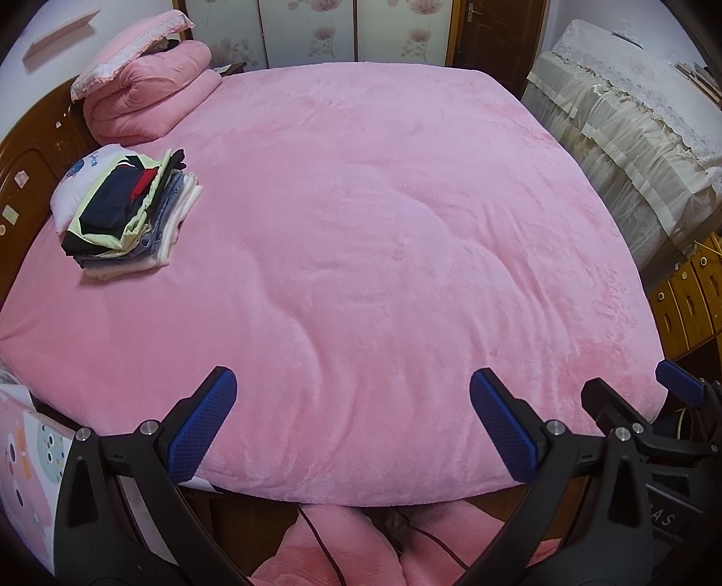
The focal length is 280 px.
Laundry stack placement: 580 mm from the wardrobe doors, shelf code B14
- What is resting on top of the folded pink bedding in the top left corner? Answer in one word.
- Pillow
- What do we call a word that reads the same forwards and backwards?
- A word that reads the same in both directions is called a palindrome.
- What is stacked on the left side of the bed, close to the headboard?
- Folded clothes
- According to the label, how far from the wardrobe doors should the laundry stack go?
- 580 mm
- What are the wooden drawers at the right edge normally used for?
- Storing belongings
- What's the camera's distance to the surface at column 274, row 153?
- The estimated depth of the surface at column 274, row 153 from the camera is 745 millimeters.
